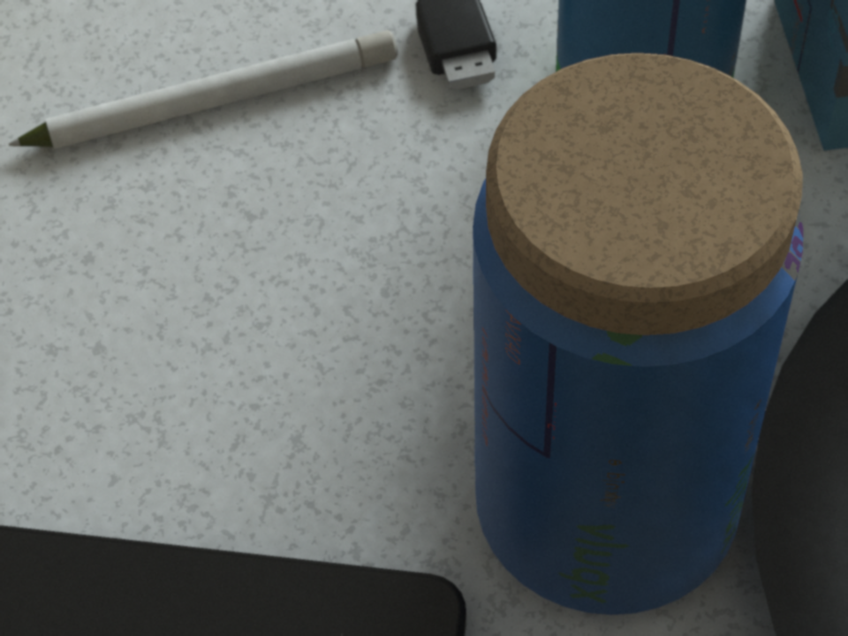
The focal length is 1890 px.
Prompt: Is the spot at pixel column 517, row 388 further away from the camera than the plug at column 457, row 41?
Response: No.

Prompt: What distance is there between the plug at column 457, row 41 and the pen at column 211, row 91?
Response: 0.074 metres.

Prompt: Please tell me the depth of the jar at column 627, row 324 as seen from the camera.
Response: 0.357 metres.

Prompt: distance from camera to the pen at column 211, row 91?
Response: 0.551 metres.

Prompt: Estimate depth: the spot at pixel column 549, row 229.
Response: 0.358 metres.

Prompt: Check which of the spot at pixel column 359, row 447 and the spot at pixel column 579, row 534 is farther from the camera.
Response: The spot at pixel column 359, row 447.

